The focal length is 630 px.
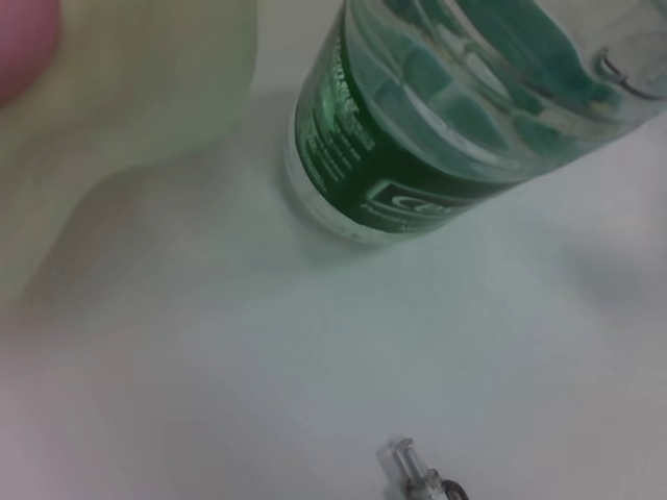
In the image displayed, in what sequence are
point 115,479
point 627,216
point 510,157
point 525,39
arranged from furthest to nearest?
1. point 627,216
2. point 115,479
3. point 510,157
4. point 525,39

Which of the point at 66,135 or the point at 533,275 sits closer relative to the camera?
the point at 66,135

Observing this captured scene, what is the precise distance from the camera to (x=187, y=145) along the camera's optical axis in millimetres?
191

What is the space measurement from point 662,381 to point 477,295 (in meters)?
0.073

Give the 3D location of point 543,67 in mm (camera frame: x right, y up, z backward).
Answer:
(31, 27, -93)

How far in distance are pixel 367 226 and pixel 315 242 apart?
0.030m

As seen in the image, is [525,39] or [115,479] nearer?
[525,39]

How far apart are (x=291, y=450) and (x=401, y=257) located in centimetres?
7.0

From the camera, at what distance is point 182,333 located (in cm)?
18.9

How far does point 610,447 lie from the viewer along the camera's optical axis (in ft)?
0.701

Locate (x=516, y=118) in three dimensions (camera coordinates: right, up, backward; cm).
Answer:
(3.1, 2.2, -10.3)

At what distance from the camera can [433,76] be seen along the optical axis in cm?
10.5

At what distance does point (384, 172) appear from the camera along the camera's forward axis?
0.141m

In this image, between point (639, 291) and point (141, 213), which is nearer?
point (141, 213)

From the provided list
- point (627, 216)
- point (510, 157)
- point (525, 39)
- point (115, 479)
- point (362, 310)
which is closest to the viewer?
point (525, 39)

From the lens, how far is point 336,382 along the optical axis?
197mm

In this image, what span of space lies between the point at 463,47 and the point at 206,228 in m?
0.117

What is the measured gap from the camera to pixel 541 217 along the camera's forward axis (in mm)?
223

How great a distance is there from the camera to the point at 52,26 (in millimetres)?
183

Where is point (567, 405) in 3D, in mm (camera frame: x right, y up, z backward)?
(80, -51, -213)

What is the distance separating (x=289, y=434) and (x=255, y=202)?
7.2 cm

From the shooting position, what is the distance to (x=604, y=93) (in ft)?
0.307

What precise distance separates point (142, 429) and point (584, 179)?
0.559ft
